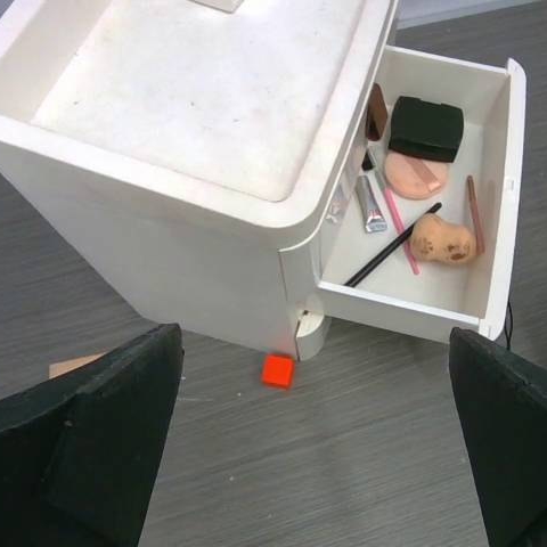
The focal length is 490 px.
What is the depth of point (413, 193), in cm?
43.7
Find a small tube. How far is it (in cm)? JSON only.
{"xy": [374, 222], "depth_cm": 43.0}
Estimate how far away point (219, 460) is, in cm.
43.4
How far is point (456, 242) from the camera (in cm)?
38.9
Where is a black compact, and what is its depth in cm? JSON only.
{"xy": [424, 122], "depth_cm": 44.8}
